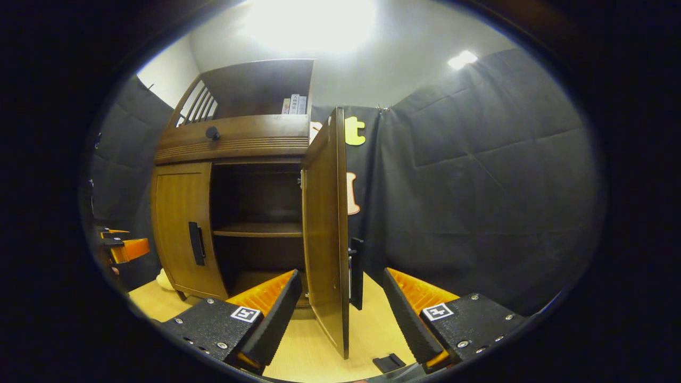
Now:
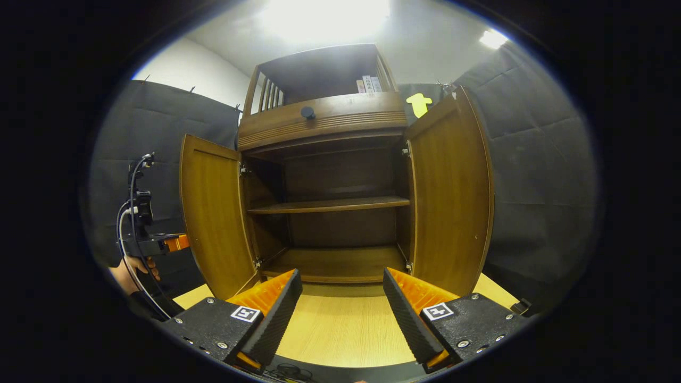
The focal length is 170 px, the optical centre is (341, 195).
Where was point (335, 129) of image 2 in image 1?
[234, 153]
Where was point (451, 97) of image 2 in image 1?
[327, 124]
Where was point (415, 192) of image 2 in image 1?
[303, 223]
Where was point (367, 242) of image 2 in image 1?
[277, 266]
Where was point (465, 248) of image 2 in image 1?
[332, 293]
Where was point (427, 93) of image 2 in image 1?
[362, 117]
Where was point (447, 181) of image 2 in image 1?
[318, 219]
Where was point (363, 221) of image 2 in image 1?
[271, 244]
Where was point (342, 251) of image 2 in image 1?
[251, 273]
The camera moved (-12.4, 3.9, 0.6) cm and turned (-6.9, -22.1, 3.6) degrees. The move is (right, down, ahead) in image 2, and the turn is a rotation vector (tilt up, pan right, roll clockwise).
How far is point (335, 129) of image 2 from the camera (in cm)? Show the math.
Same point in image 1: (234, 153)
Lens distortion: too large to triangulate
Estimated depth ≈ 45.2 cm
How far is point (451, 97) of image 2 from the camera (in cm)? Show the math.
Same point in image 1: (327, 124)
Lens distortion: too large to triangulate
Estimated depth ≈ 19.0 cm
